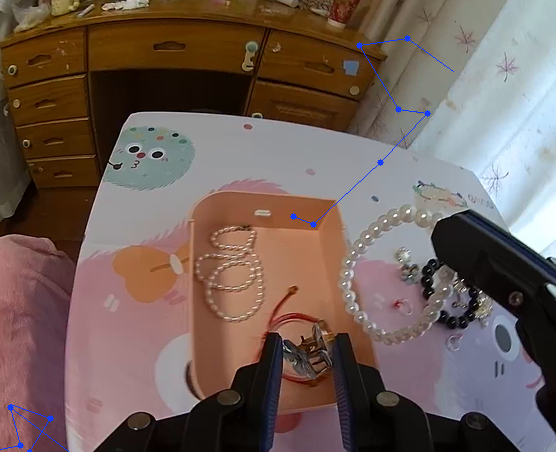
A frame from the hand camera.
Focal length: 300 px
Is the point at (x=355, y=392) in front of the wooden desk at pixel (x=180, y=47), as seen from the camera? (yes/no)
Yes
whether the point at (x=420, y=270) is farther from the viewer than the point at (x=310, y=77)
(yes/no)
No
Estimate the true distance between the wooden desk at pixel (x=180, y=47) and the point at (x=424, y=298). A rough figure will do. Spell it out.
Eighty centimetres
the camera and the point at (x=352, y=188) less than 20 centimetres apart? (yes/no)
No
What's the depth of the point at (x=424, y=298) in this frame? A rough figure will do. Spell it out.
Twenty-nine centimetres
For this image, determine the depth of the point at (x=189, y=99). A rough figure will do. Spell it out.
Eighty-two centimetres
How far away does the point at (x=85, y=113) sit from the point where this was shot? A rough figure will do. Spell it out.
Seventy-four centimetres
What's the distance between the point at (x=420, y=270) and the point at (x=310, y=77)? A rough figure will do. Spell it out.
Sixty-eight centimetres
